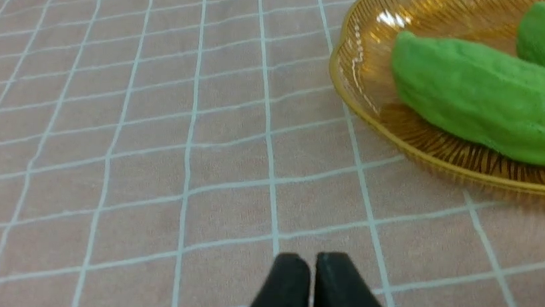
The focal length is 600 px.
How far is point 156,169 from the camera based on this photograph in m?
0.348

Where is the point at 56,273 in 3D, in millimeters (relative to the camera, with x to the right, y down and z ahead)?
(-106, 59, 303)

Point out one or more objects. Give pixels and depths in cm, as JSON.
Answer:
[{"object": "amber plate", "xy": [361, 19], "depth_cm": 37.4}]

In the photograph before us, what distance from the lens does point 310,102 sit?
371 millimetres

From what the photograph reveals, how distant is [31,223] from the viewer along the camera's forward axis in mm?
332

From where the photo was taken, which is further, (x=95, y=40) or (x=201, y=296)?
(x=95, y=40)

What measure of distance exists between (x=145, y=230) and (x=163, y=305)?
1.97 inches

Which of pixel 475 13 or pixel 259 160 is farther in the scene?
pixel 475 13

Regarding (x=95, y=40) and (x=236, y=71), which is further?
(x=95, y=40)

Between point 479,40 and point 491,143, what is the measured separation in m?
0.117

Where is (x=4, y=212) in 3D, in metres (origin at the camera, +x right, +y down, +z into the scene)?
(-0.149, 0.033, 0.344)

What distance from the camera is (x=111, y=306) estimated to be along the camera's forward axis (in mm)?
281

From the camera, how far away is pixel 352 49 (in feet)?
1.192

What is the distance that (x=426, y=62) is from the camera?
309 mm

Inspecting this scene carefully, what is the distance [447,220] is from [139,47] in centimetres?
28.2

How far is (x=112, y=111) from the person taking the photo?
0.404 metres

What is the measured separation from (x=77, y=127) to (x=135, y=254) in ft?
0.420

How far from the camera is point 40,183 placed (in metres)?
0.357
